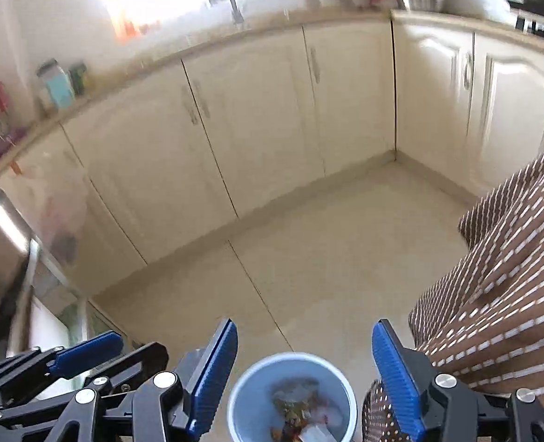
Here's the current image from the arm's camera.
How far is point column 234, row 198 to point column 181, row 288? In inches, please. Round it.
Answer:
16
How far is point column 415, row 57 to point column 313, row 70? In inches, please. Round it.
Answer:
17
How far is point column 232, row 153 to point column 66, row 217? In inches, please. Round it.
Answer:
24
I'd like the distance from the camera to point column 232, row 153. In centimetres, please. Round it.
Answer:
102
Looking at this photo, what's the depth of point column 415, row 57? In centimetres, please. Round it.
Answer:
94
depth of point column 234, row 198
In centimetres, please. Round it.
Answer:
113
